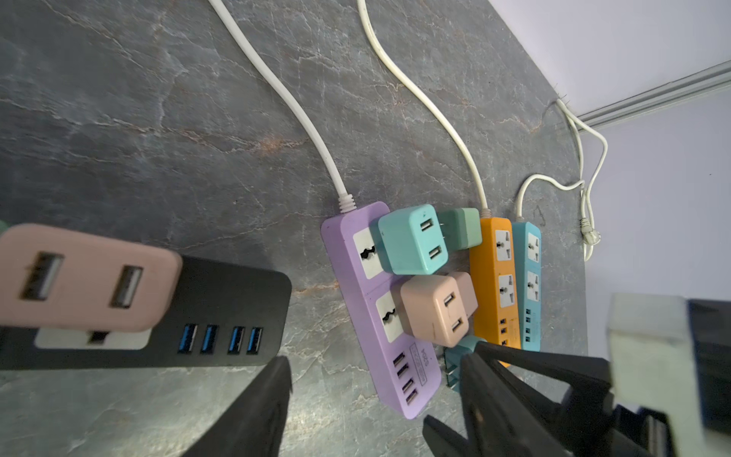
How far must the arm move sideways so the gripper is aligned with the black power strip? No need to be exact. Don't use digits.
left seventy-six millimetres
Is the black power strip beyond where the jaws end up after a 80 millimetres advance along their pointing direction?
no
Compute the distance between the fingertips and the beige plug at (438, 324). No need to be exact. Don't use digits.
ninety millimetres
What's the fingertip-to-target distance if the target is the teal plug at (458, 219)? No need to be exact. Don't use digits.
two hundred three millimetres
